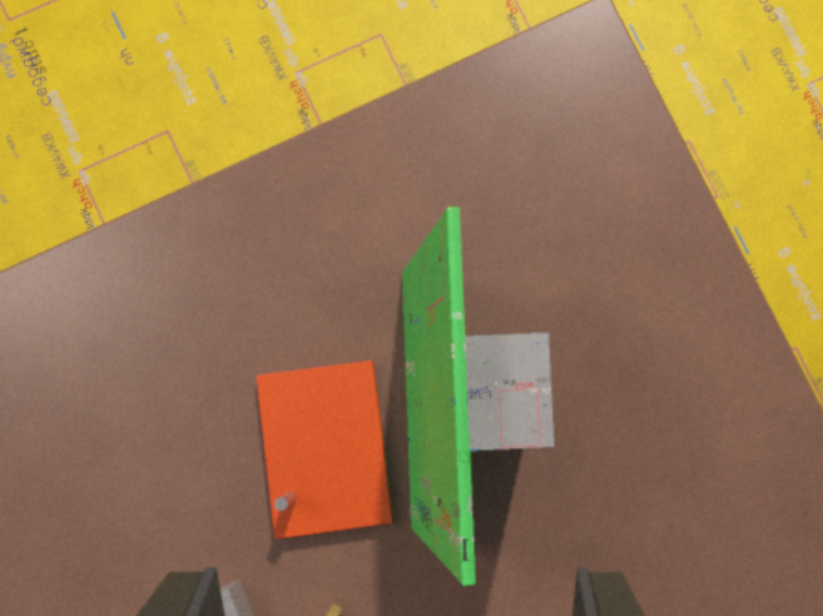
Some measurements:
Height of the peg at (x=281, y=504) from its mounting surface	2.1 centimetres
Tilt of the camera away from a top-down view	8 deg
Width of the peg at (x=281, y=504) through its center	0.6 centimetres
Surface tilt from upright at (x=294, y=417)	90 deg
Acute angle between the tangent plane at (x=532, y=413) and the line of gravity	90 deg
